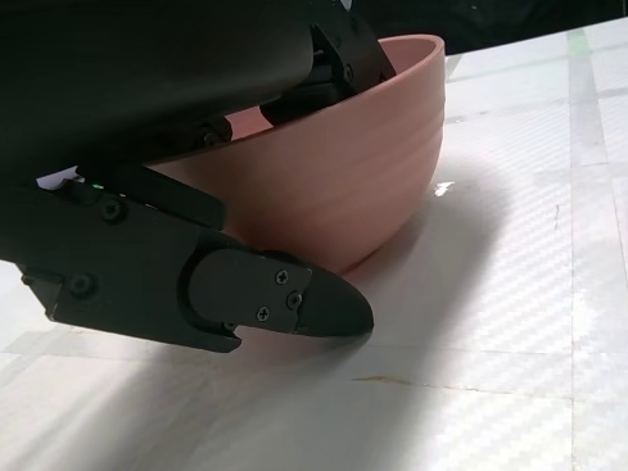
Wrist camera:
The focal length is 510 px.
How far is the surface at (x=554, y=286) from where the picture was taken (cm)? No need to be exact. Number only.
13

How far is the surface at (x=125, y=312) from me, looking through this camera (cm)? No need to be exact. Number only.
9

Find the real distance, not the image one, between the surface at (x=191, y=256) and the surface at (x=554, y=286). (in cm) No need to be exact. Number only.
9

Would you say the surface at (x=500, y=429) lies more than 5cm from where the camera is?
Yes.

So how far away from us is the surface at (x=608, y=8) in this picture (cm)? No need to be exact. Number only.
70

